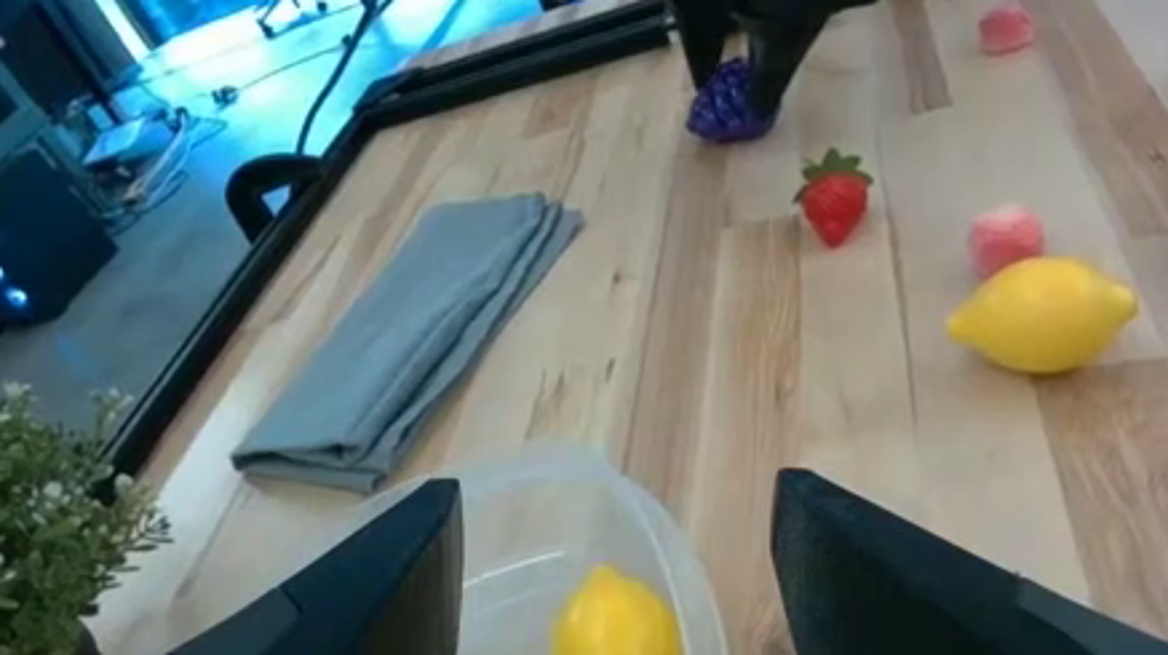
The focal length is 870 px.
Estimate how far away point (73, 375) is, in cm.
274.4
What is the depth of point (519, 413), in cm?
44.3
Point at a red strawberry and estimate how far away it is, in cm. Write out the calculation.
Position in the image: (835, 183)
Edge pixels: (818, 163), (855, 228)
Span in the image = √((855 - 818)² + (228 - 163)²) = 75 px
True span ≈ 3.9 cm
Depth = focal length · true span / span in the image = 870 · 3.9 / 75 = 45.2 cm
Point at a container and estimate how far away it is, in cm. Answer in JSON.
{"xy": [562, 517], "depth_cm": 36.4}
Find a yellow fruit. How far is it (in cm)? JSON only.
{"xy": [616, 629], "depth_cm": 27.0}
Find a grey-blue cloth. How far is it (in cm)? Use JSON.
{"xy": [338, 431], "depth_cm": 44.3}
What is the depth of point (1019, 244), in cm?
36.7
